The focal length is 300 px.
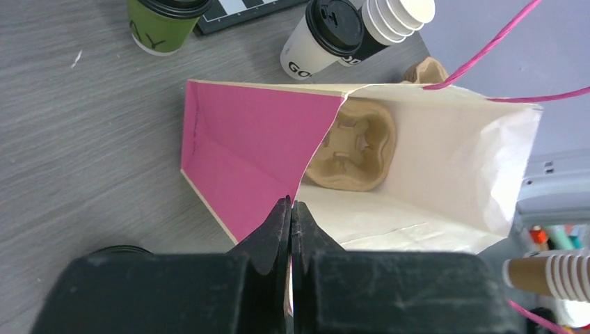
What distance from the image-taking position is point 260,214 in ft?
0.568

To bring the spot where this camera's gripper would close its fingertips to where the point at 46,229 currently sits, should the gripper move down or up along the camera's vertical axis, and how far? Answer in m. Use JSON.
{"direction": "down", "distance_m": 0.042}

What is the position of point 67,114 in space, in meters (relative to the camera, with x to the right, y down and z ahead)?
(-0.245, -0.059, 0.320)

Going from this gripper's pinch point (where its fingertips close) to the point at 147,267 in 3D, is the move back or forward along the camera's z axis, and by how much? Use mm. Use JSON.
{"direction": "back", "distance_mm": 117}

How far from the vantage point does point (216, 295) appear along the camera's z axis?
31mm

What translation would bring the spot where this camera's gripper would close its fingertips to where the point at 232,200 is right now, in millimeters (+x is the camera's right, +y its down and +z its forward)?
(-41, 4, 63)

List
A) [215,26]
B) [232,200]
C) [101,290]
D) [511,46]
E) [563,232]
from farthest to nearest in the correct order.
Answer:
[563,232] → [511,46] → [215,26] → [232,200] → [101,290]

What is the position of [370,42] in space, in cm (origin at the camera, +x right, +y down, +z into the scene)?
(12.1, -20.1, 47.7)

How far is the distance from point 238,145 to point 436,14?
0.701 metres

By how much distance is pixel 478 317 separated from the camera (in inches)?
1.16

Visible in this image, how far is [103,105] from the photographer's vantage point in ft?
1.116

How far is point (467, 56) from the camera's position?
69.7 cm

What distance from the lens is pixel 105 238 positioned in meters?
0.316

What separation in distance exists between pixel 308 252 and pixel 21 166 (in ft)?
1.137

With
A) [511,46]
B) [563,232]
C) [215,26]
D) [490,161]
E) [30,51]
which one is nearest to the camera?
[490,161]

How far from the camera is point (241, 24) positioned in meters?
0.457

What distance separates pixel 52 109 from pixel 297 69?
12.33 inches

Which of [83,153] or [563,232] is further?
[563,232]

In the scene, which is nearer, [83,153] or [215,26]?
[83,153]

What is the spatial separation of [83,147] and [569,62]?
82.8 centimetres

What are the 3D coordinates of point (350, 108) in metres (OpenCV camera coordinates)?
(0.063, -0.068, 0.343)

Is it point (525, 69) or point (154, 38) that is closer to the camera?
point (154, 38)

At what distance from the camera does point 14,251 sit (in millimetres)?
278

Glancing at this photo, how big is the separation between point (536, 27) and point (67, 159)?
2.667 ft

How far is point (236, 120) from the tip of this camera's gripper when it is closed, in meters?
0.087

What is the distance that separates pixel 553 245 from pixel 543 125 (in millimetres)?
347

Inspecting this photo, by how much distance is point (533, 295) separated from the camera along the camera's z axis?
720 millimetres
